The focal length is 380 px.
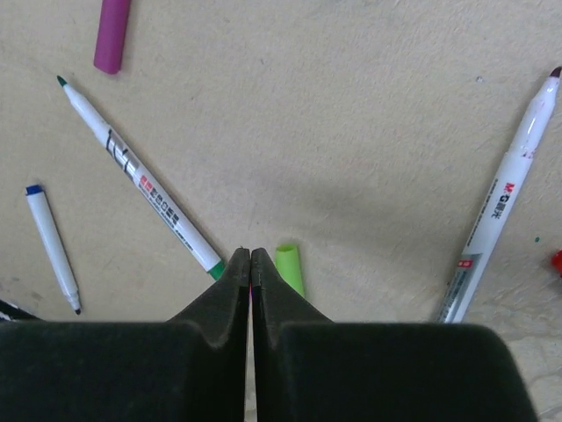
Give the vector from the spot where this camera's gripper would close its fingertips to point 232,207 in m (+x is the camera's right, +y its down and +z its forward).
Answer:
(-0.013, -0.020, 0.046)

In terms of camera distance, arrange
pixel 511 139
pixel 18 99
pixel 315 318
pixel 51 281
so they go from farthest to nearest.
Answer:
pixel 51 281, pixel 18 99, pixel 511 139, pixel 315 318

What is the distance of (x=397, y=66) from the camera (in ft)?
0.525

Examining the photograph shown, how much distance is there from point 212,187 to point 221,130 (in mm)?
30

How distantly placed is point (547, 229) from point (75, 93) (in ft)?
0.753

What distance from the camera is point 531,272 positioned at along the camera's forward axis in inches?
6.77

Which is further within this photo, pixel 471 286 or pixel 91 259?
pixel 91 259

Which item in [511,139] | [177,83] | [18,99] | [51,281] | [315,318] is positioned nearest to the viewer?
[315,318]

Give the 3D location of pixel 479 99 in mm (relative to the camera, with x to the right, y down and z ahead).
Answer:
(79, -44, 157)

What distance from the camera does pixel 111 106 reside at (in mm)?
194

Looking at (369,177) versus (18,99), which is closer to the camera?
(369,177)

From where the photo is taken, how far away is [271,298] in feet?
0.305

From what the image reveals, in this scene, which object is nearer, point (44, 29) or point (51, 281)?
point (44, 29)

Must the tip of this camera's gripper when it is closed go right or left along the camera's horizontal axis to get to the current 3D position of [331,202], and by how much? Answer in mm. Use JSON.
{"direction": "right", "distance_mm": 36}

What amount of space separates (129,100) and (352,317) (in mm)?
161

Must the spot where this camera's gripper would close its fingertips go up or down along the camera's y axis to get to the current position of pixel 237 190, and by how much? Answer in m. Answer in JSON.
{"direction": "up", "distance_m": 0.028}

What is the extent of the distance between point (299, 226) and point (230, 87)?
7.4 cm

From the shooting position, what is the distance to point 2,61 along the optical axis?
20.1 cm

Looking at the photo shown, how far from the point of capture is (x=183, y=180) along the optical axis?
19.7cm

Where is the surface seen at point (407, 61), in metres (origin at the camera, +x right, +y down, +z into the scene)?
(0.051, -0.061, 0.159)

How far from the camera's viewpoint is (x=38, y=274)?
24.1 cm

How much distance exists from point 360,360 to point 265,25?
16.3cm

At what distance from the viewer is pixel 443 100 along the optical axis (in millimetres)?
160

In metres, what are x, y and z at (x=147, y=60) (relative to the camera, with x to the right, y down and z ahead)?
(-0.065, -0.074, 0.182)

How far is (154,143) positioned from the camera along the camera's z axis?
195 mm

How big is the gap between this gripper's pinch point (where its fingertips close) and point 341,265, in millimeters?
60

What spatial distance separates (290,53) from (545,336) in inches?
6.76
